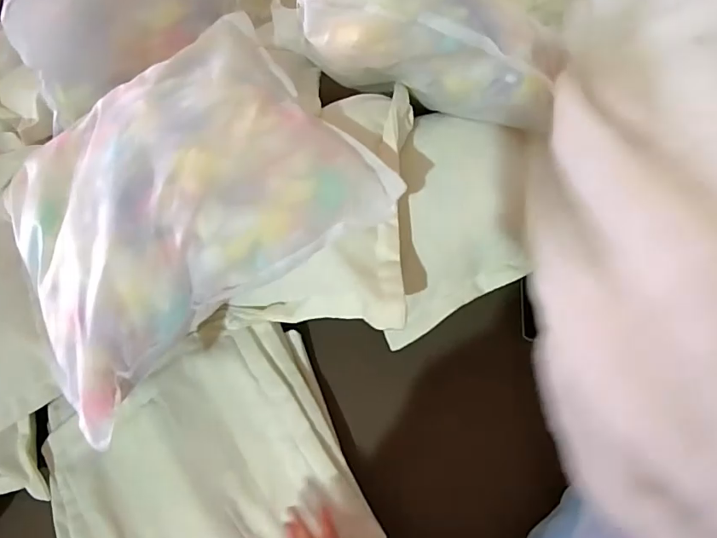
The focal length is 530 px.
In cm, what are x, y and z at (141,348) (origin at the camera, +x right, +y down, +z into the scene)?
(-20.6, 6.6, 45.8)

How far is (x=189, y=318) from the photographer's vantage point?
0.482 meters

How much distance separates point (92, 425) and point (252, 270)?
0.694 feet

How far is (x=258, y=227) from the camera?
461 millimetres

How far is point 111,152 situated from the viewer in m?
0.475

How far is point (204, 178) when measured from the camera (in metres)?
0.448

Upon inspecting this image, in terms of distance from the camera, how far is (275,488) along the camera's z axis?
0.576 metres

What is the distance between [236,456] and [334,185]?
13.28 inches

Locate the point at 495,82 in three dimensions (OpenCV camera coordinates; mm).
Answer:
(144, -215, 552)

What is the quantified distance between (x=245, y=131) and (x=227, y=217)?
0.272 feet

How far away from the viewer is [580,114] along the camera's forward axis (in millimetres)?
465

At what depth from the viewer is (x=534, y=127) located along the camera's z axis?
1.934ft

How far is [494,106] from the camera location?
59.5 centimetres

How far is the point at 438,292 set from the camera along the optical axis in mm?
611

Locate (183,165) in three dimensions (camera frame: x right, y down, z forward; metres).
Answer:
(-0.160, -0.096, 0.452)

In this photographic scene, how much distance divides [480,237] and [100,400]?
456 mm
